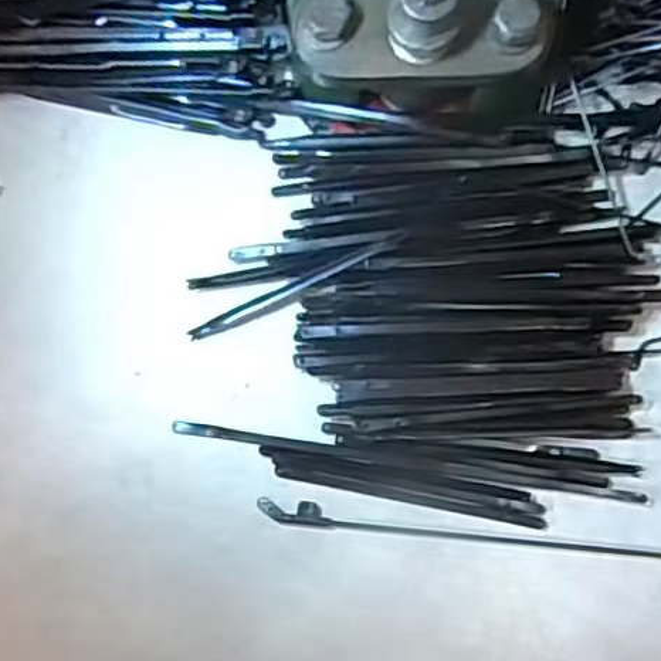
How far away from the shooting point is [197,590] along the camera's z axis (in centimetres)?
27.8

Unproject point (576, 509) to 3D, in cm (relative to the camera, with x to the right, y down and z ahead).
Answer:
(9.0, 6.8, 28.7)

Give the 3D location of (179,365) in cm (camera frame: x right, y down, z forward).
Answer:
(-5.7, 1.5, 29.8)

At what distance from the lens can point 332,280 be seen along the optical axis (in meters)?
0.298

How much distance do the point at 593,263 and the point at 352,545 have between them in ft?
0.440

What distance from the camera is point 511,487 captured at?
0.287 m

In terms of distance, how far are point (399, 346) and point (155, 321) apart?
92mm

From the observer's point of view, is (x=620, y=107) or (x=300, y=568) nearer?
(x=300, y=568)

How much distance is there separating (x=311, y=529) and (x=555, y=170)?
0.516 ft

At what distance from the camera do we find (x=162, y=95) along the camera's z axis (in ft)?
1.029

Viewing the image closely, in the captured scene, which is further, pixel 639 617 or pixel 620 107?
pixel 620 107

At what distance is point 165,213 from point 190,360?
0.184 feet

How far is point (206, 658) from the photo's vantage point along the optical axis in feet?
0.888

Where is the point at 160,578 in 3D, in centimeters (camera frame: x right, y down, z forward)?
(-6.3, 9.3, 27.9)

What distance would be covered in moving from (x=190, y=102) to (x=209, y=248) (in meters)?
0.054

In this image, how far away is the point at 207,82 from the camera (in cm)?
30.9

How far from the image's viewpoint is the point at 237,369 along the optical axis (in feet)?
0.975

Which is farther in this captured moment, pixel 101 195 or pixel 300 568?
pixel 101 195

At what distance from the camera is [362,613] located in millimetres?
276

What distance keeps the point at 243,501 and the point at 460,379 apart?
0.091 m

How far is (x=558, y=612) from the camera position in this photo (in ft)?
0.903
